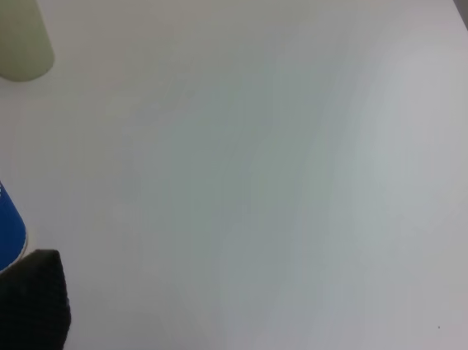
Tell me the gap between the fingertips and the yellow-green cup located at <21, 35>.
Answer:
It's 0.374 m.
